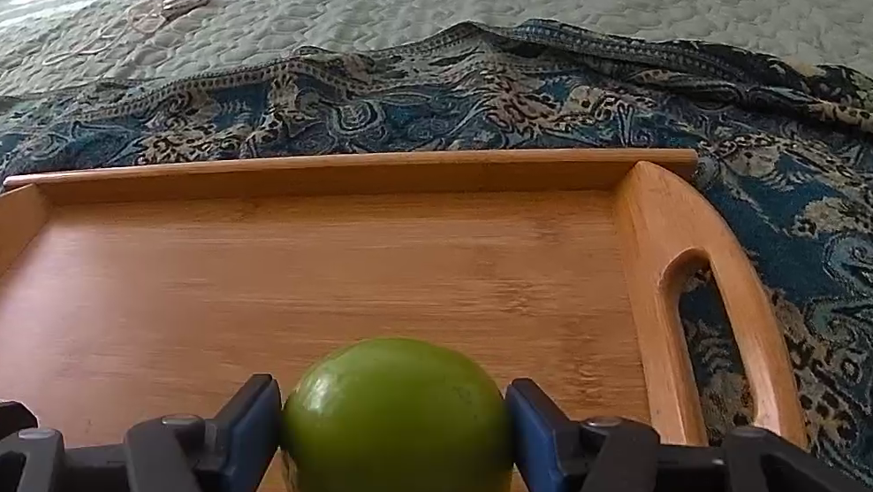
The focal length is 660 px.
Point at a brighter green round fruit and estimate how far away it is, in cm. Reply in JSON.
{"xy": [396, 448], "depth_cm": 11.4}
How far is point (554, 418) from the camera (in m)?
0.107
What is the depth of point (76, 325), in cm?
26.2
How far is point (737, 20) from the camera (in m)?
0.516
